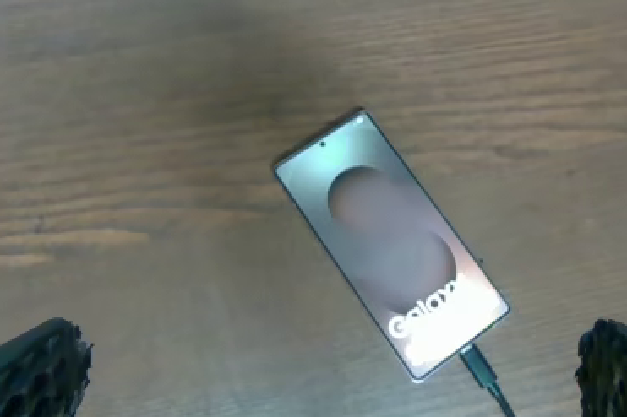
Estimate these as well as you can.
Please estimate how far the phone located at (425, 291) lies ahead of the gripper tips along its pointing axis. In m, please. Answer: 0.202
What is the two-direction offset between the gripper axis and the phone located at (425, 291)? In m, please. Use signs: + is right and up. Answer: (0.055, -0.154)
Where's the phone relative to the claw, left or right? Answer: right
